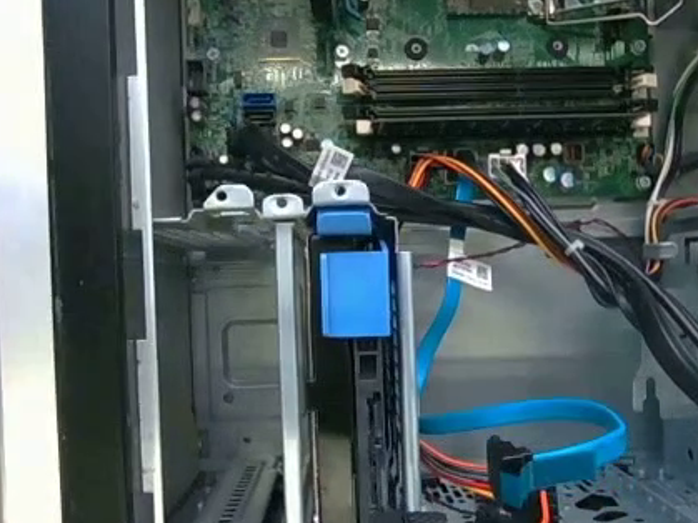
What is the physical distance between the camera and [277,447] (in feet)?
1.158

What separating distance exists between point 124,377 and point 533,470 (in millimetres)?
114

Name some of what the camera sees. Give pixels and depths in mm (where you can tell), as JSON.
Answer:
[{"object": "disk", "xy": [339, 445], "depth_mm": 206}, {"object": "blue data cable", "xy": [570, 463]}]

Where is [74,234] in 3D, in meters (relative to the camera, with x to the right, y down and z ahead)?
(-0.076, -0.008, 0.185)

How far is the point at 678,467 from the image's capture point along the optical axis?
332 millimetres

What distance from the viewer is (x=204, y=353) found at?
1.164ft

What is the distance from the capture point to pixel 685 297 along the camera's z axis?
29.5 cm

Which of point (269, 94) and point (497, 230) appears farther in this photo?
point (269, 94)

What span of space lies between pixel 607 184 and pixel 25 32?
0.324m

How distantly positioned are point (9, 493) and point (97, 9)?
11.08 inches

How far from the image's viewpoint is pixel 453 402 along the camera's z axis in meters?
0.361

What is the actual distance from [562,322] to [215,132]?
0.213 meters

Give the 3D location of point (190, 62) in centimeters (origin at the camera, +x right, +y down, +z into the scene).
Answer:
(-7.9, -9.9, 33.6)

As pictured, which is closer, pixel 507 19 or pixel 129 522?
pixel 129 522

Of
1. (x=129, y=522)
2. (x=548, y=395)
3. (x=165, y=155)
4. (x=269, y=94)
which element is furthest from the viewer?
(x=548, y=395)

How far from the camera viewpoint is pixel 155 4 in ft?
0.938

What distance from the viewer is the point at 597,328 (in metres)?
0.363

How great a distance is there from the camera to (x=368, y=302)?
7.99 inches
